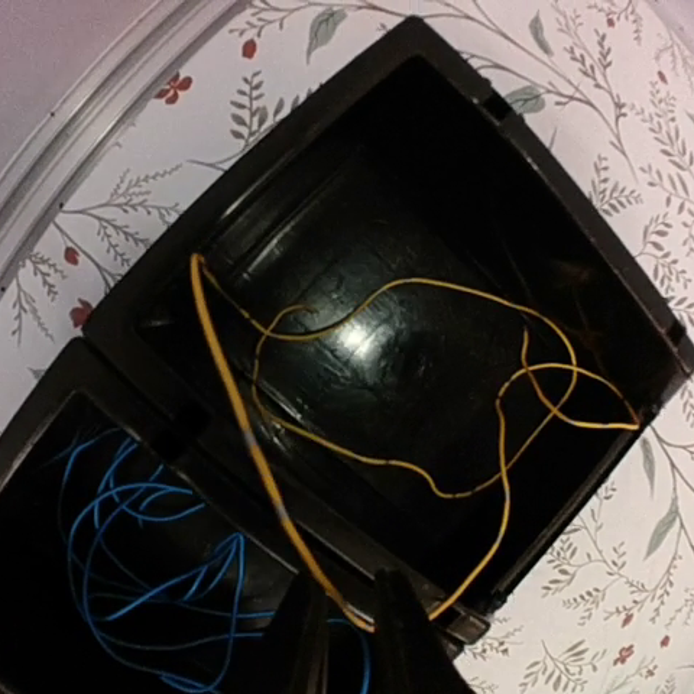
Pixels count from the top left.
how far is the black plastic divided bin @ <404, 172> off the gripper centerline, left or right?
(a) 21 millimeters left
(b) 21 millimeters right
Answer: b
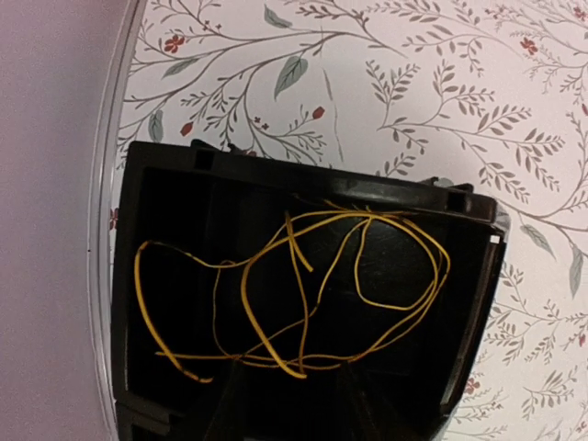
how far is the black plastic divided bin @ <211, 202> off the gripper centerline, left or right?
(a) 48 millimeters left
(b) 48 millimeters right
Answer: a
